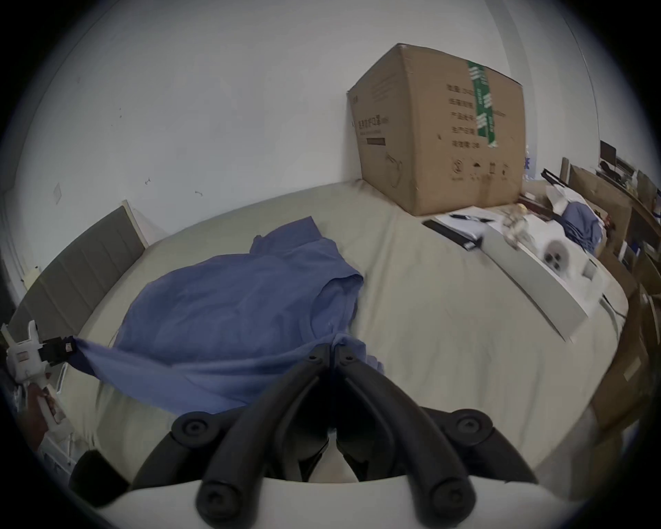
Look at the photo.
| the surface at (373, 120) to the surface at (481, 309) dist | 72 cm |
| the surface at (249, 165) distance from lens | 90 cm |
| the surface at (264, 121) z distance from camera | 78 cm |
